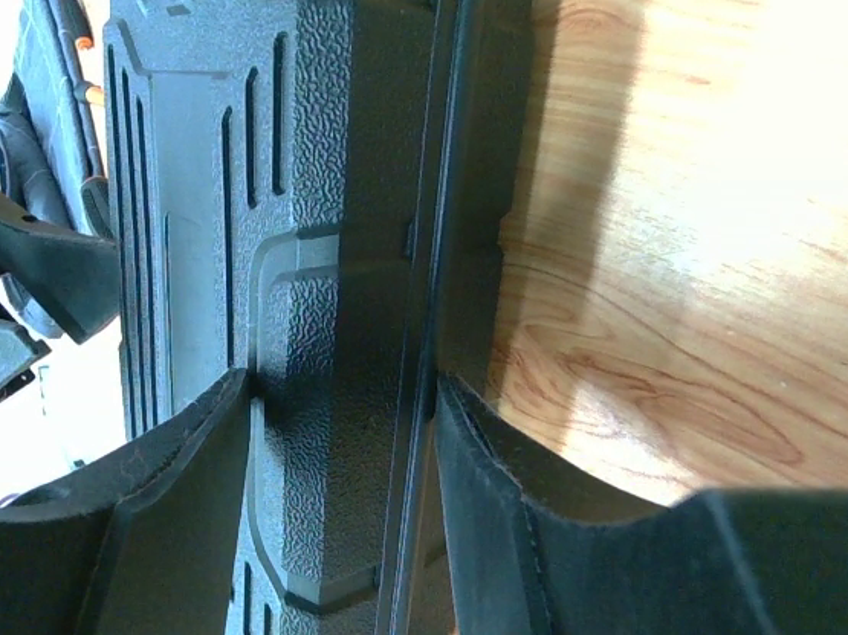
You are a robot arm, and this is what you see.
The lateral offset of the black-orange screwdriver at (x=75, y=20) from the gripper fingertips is 21.2 cm left.
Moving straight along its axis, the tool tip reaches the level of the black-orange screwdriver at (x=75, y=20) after 35.5 cm.
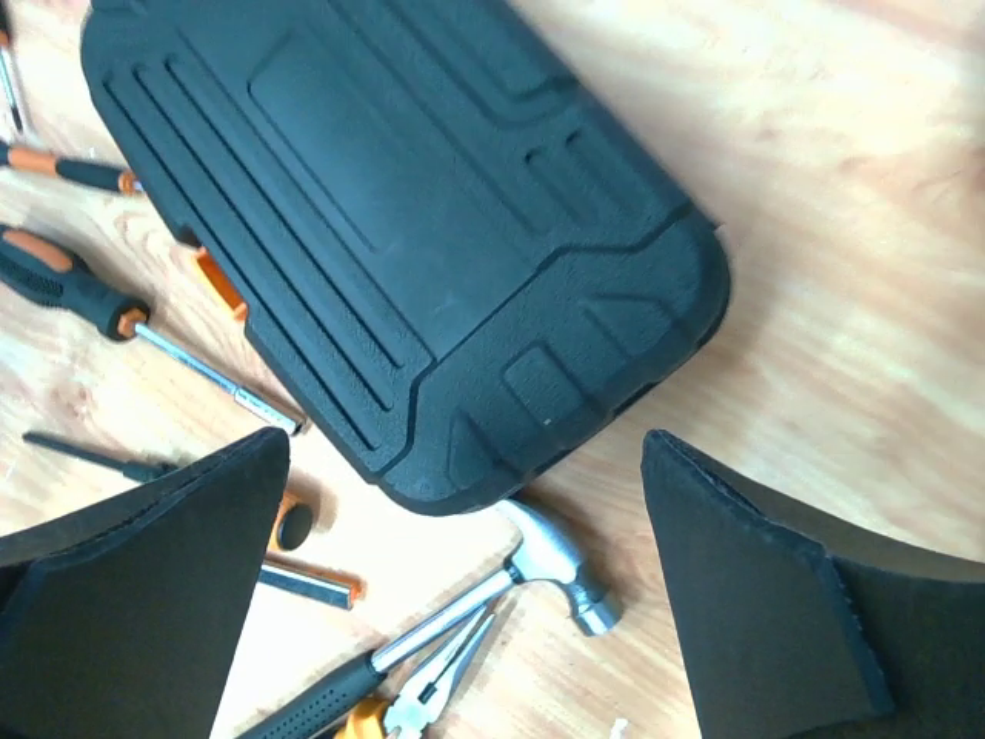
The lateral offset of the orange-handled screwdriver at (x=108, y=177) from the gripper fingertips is 18.2 cm left.
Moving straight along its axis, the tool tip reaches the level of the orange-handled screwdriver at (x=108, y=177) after 17.9 cm.
